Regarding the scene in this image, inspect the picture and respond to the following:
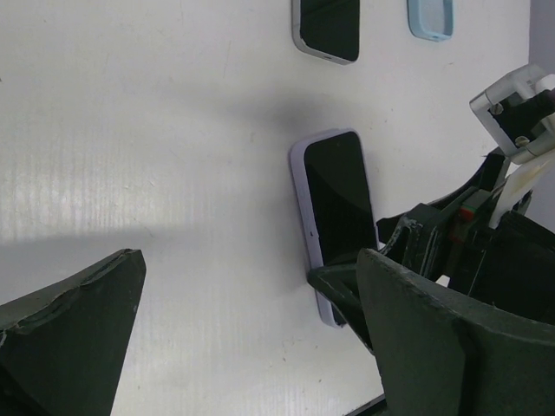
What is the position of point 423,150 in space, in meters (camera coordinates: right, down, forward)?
(0.151, -0.060, 0.404)

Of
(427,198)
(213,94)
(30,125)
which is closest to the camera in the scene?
(30,125)

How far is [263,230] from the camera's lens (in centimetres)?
25.7

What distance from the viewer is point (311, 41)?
0.278 m

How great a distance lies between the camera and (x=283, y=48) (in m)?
0.268

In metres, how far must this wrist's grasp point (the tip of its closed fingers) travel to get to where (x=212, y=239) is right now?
0.086

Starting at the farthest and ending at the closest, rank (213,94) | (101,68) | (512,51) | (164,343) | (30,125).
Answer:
1. (512,51)
2. (213,94)
3. (164,343)
4. (101,68)
5. (30,125)

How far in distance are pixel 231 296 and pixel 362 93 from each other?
208 millimetres

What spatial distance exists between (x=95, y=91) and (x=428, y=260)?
0.601ft

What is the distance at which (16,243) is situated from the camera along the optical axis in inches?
6.27

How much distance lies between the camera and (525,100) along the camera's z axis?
0.568ft

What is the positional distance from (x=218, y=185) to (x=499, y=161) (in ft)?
0.593

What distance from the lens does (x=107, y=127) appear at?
0.186m

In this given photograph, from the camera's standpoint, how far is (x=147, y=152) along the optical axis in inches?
7.91

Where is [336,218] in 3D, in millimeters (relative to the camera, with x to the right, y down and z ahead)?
(44, 8, 291)

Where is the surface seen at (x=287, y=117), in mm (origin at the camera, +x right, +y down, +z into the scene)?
(7, -65, 271)

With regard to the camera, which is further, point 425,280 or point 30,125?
point 30,125

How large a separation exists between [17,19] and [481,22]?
538mm

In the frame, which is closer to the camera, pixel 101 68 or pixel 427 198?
pixel 101 68

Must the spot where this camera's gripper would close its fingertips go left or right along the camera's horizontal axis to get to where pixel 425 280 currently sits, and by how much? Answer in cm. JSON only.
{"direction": "right", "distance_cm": 5.4}

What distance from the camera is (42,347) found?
3.01 inches

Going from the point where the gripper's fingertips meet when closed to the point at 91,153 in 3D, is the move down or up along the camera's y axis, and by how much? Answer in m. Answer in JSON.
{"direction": "up", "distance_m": 0.047}

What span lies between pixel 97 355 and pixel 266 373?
178 mm

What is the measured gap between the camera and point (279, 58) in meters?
0.266

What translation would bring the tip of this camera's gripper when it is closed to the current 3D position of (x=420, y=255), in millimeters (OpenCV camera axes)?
(79, 2, 33)

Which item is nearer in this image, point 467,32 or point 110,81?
point 110,81
